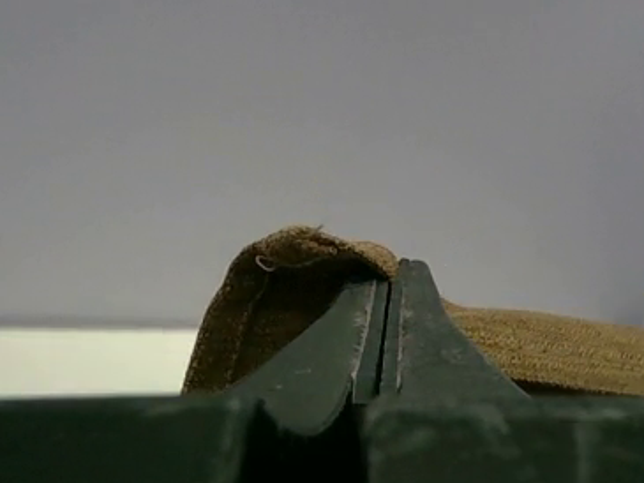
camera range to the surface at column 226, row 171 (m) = 0.78
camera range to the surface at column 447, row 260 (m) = 0.95
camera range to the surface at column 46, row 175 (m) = 0.75
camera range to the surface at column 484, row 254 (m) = 0.96
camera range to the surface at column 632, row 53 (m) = 0.76
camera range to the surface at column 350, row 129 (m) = 0.77
